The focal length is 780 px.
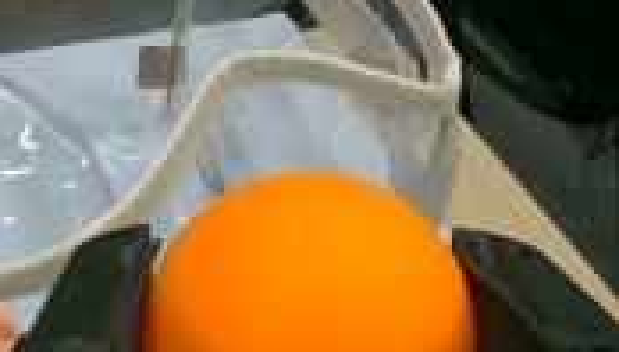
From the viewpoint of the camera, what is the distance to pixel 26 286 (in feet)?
0.480

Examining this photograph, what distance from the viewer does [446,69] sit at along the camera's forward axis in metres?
0.228

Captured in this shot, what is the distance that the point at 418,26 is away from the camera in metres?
0.246

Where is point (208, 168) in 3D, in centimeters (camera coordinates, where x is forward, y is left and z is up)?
(45.5, 6.0, 0.4)

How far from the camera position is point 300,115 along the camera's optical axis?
51.2cm

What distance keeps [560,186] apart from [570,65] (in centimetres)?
29.0

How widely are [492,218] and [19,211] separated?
0.991 ft

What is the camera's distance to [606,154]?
1.641m

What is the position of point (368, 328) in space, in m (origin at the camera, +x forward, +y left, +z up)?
(0.079, -0.006, -0.016)

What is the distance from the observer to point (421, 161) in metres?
0.249

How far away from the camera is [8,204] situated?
397mm

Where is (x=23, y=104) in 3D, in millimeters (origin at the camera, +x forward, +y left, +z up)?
(442, 167, 41)

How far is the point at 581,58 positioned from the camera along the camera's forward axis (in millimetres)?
1661

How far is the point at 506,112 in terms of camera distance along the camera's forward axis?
1.656 metres
